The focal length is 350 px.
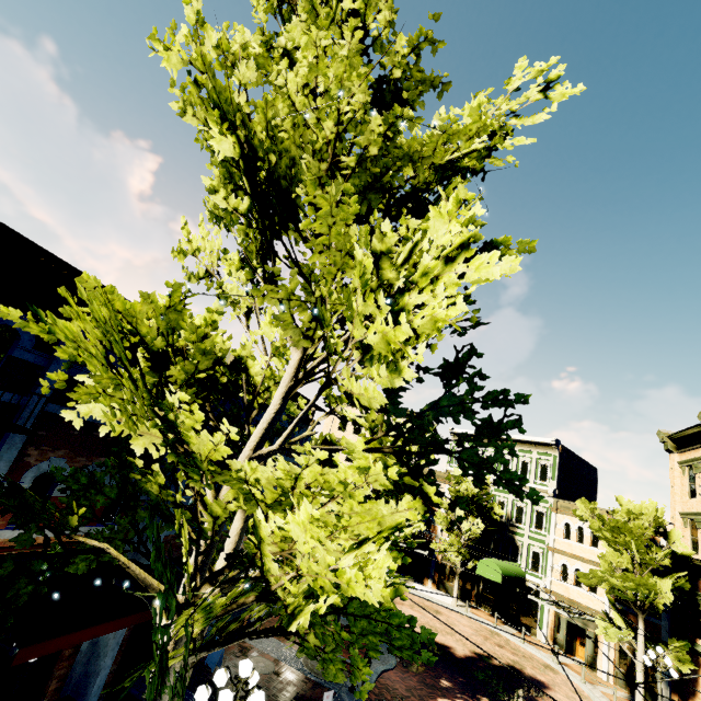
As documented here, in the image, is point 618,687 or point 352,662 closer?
point 352,662

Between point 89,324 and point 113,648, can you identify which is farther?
point 113,648

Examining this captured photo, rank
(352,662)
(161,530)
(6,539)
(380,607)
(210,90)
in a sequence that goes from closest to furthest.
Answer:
1. (352,662)
2. (380,607)
3. (210,90)
4. (161,530)
5. (6,539)

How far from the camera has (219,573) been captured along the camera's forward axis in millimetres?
4902

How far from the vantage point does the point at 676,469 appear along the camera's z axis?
73.2 ft

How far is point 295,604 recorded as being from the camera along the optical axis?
3842 millimetres

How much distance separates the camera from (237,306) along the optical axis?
9.08 metres

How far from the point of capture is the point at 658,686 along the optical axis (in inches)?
619

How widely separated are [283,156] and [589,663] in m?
32.8

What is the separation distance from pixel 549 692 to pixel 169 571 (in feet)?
79.2

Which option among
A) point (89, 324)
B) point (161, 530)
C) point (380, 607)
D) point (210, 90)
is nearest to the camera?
point (89, 324)

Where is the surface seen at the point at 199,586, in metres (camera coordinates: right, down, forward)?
(-2.18, 3.41, 5.07)

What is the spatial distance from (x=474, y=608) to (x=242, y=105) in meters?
35.6

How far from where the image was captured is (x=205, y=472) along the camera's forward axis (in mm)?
4262

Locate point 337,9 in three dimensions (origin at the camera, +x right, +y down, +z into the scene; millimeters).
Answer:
(-211, -5719, 5875)

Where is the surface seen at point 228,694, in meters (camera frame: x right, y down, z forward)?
(-1.93, 5.46, 5.55)

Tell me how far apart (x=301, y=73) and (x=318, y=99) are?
18.7 inches

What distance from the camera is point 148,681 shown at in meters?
2.24

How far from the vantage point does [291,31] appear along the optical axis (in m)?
5.67

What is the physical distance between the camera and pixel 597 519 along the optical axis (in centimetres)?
2078

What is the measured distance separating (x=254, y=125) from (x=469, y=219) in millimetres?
3532

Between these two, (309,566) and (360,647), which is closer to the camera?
(309,566)

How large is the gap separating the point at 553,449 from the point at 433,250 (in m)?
31.3
